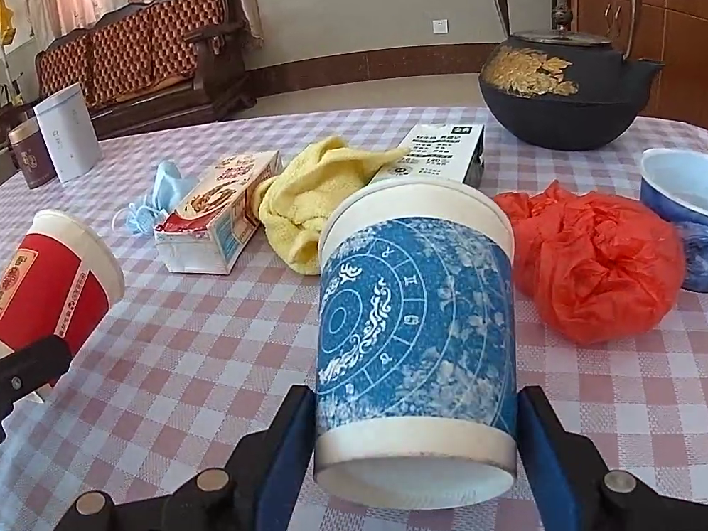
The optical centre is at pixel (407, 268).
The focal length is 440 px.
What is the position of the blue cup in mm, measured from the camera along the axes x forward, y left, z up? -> 100, -1, -13
